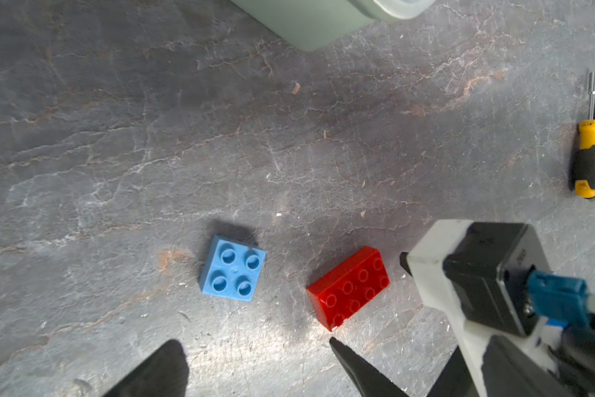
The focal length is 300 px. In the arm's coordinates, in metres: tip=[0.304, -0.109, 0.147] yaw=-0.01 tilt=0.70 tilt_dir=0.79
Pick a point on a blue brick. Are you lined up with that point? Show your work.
Blue brick: at (232, 269)
Going straight down, the gripper lands at: (238, 273)
Offset right in the picture ≈ -0.004 m
Offset up in the picture ≈ 0.003 m
Picture right, in the arm's axes = (cos(yaw), sin(yaw)) = (cos(-0.01), sin(-0.01)) = (1.000, -0.010)
Picture up, in the arm's axes = (-sin(yaw), cos(yaw)) = (0.010, 1.000)
Move = offset right · picture right + offset up · picture up = -0.004 · (1.000, -0.010) + 0.003 · (0.010, 1.000) = (-0.004, 0.003) m
Goal = tip + move = (0.304, -0.109) + (-0.004, 0.003) = (0.300, -0.106) m
Length of the move = √((-0.004)² + 0.003²) = 0.005 m
Lined up (within 0.02 m)? 0.005 < 0.02, so yes
